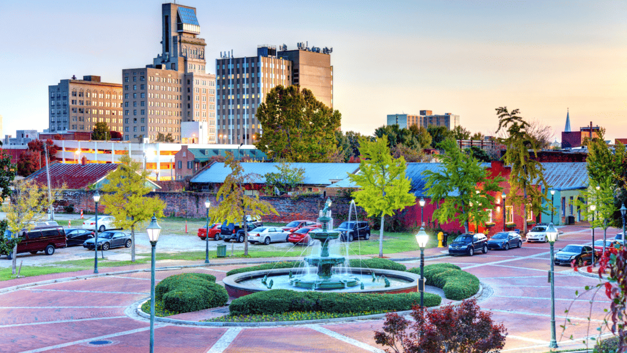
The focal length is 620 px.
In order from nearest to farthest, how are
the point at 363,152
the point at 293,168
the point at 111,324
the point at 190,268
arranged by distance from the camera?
the point at 111,324 < the point at 190,268 < the point at 363,152 < the point at 293,168

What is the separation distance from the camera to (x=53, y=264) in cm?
3647

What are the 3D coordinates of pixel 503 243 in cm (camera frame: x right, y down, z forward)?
(1348, 475, 4409)

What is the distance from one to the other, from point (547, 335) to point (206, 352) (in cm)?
1073

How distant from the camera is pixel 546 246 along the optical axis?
46.8 m

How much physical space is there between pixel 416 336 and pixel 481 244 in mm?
29691

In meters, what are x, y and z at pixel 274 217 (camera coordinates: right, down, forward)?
(-3.85, 4.03, 61.59)

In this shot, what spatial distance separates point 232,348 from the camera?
18.1m

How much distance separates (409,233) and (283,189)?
771 inches

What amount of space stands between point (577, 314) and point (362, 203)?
1981cm

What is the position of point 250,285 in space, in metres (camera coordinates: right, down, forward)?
(-2.78, 4.82, 27.59)

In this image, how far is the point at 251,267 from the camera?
30672mm

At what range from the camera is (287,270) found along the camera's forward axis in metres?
30.2

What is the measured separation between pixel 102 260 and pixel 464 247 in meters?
22.9

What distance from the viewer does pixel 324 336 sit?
19.5 m

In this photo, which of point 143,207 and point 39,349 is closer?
point 39,349

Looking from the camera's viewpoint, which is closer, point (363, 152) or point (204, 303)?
point (204, 303)

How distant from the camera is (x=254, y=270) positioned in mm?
30141

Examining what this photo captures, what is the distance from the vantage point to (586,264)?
3719 cm

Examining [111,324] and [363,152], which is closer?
[111,324]

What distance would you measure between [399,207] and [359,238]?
31.3 ft

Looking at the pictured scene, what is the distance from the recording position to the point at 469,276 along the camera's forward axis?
28156 millimetres

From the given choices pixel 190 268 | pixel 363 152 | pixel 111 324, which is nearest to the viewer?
pixel 111 324
